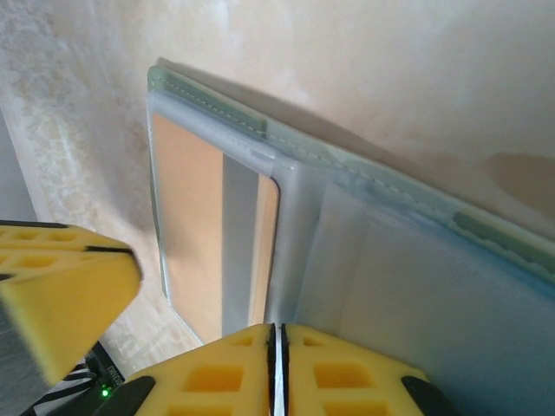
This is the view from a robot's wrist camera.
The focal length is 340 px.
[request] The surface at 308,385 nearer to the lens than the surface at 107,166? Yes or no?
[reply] Yes
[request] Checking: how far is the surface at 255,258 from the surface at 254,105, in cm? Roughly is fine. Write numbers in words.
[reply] Four centimetres
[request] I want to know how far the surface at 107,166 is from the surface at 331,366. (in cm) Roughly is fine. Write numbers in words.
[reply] Sixteen centimetres
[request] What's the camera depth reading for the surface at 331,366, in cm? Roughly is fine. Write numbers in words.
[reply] Seven centimetres
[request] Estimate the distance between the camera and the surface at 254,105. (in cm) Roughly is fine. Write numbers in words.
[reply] Nine centimetres
